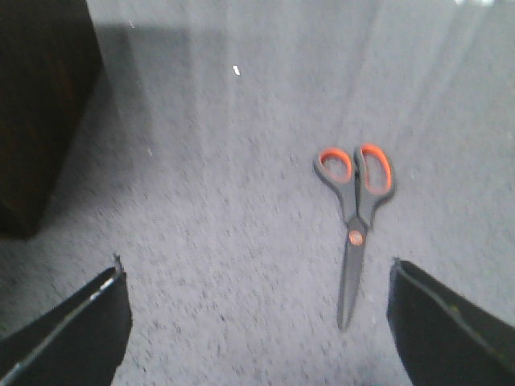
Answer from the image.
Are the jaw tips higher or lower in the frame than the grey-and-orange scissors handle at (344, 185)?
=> lower
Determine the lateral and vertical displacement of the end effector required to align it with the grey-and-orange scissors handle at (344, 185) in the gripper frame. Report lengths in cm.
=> right by 8.2 cm and down by 6.0 cm
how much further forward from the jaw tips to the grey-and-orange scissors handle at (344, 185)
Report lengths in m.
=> roughly 0.248 m
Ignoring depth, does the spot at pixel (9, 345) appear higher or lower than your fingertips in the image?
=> lower
